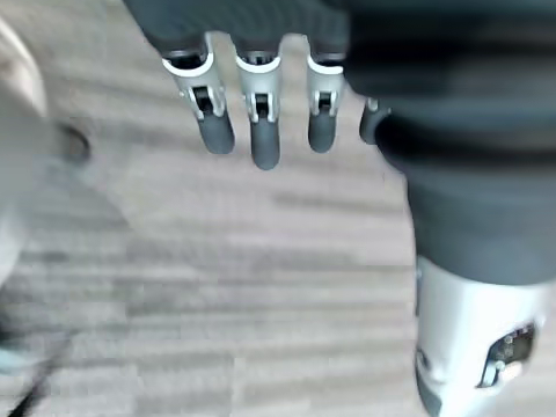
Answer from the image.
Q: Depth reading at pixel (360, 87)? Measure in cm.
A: Close to 6.9 centimeters.
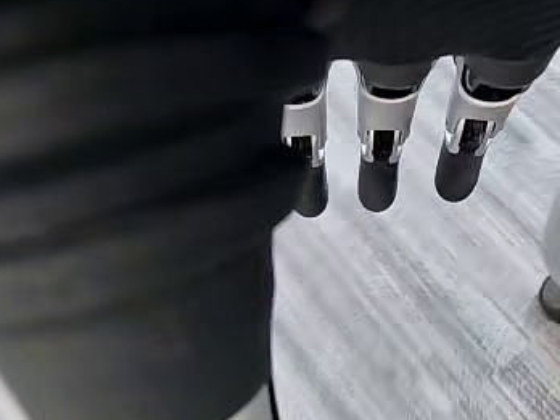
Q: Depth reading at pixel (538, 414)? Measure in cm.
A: Close to 45.2 centimeters.
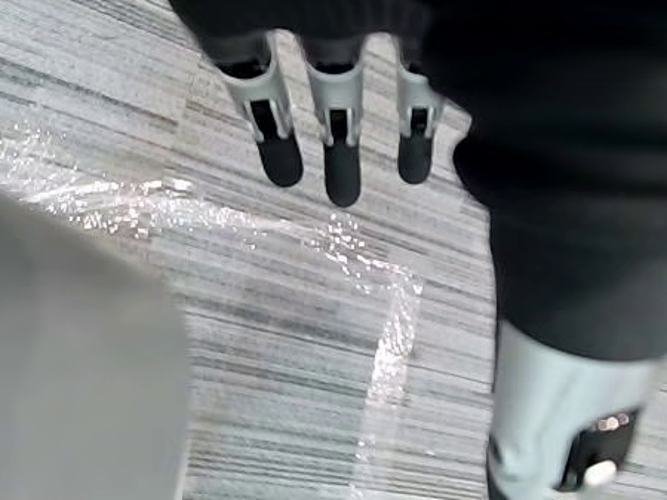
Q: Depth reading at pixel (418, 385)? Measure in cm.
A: Close to 54.9 centimeters.
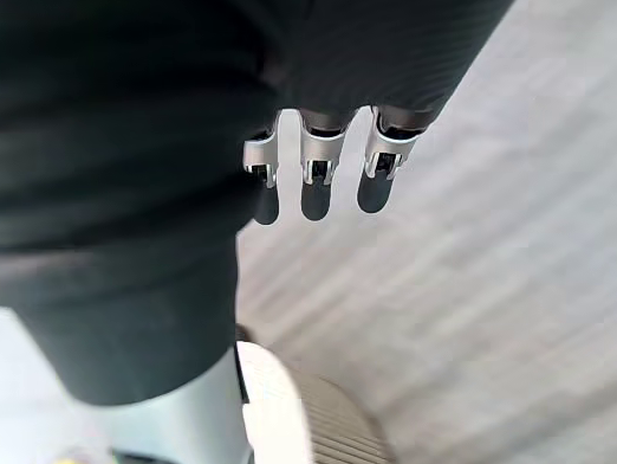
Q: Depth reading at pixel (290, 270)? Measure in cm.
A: Close to 103.4 centimeters.
